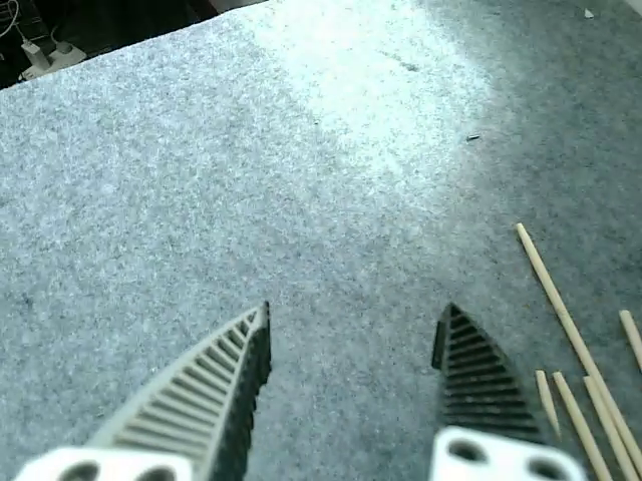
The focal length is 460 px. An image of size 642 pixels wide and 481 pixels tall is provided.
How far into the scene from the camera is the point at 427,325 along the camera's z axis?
0.757 feet

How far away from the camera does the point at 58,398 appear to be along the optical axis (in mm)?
211

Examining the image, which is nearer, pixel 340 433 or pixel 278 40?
pixel 340 433

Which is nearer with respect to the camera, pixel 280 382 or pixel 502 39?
pixel 280 382

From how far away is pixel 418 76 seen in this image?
306 mm

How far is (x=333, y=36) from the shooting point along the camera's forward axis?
317 mm

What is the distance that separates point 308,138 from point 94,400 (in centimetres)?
18.0

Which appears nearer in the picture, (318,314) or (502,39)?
(318,314)

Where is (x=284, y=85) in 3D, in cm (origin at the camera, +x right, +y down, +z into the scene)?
(-1.8, -9.8, 29.3)

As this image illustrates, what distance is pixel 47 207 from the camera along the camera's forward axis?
24.7cm

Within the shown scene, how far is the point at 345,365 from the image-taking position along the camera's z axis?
0.220 meters

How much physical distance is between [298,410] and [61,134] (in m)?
0.202

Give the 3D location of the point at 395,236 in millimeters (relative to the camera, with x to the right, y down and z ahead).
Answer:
(45, -1, 248)

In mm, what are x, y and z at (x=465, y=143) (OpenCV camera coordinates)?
(95, -58, 283)

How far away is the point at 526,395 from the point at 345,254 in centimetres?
15.8

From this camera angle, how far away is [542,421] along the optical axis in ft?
0.271

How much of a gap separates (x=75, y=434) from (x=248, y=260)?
113 millimetres

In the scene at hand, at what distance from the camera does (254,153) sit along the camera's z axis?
0.270 metres

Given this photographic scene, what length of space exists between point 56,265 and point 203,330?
8.3 cm

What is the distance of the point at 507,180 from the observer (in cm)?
27.1
